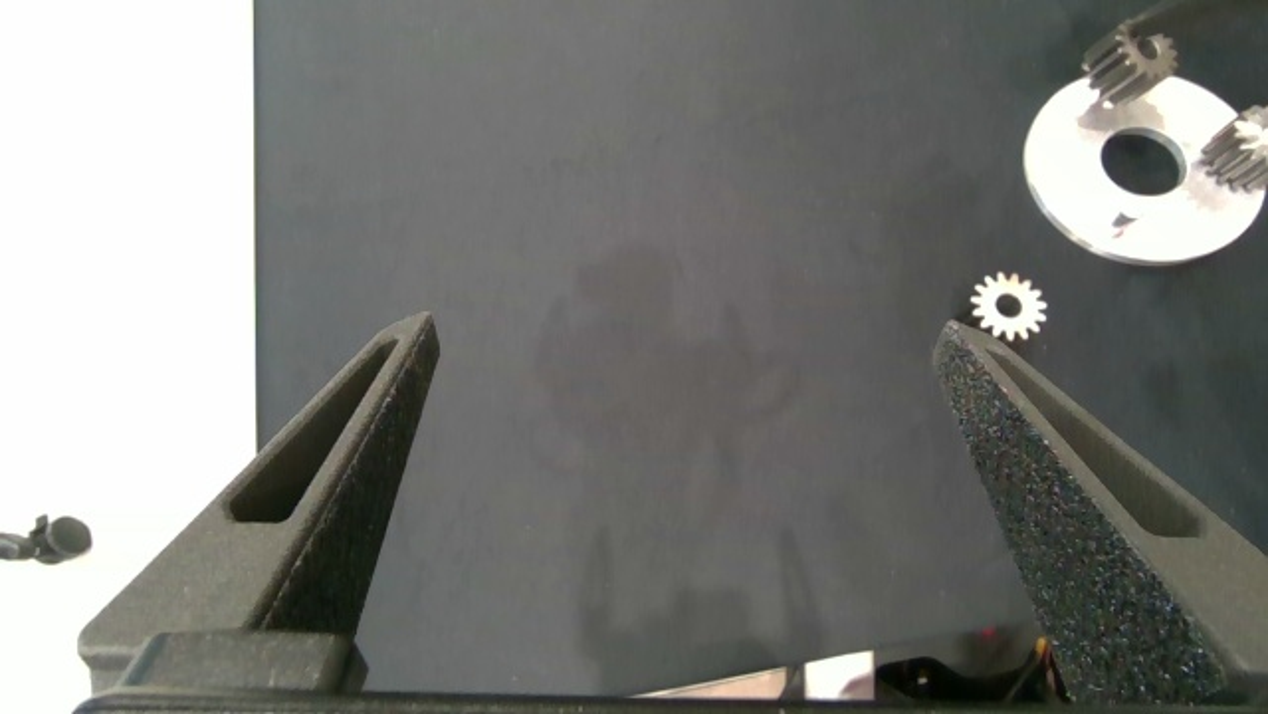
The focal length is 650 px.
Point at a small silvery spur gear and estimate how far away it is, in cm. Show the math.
Position in the image: (1235, 155)
Edges: (1235, 119), (1235, 187)
Size in the image = 187 - 119 = 68 px
True size ≈ 4.1 cm
Depth = focal length * true size / size in the image = 650 * 4.1 / 68 = 39.2 cm
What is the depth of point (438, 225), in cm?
45.1
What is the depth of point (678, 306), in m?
0.420
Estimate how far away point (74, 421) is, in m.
0.435
